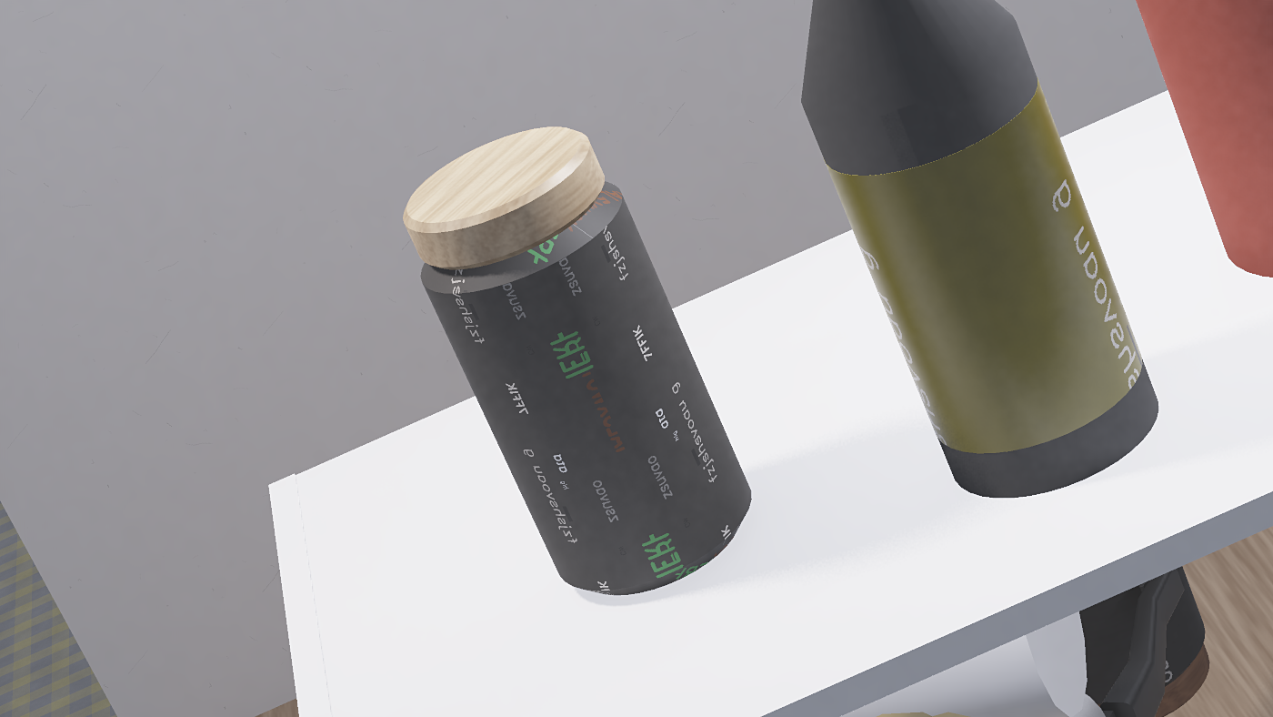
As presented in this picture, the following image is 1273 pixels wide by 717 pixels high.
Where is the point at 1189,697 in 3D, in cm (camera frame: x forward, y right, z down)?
(161.8, 26.5, 16.2)

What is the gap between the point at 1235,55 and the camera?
3.107ft

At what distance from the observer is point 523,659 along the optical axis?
0.959m

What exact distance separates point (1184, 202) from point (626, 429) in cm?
21.9

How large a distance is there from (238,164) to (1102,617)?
31.07 inches

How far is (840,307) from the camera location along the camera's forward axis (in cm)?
108.4

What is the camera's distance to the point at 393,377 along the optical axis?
2.235 meters

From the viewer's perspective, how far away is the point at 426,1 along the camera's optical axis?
2147mm

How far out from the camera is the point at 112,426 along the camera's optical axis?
2217mm

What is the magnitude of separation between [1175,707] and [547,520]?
0.723 meters

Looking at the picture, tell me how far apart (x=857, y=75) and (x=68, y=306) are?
136.8 cm

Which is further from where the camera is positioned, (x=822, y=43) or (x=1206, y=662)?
(x=1206, y=662)

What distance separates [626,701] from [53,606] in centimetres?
375.9

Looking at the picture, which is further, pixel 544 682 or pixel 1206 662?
pixel 1206 662

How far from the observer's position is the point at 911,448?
98.0cm

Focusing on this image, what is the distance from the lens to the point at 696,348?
43.29 inches

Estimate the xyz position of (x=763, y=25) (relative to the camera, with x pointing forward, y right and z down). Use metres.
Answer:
(2.188, 0.082, -0.216)

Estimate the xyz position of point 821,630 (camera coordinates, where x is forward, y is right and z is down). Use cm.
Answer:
(90.8, 5.0, 7.3)

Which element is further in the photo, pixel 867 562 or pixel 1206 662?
pixel 1206 662

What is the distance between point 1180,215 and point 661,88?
1164 millimetres

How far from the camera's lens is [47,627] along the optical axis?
4529 mm
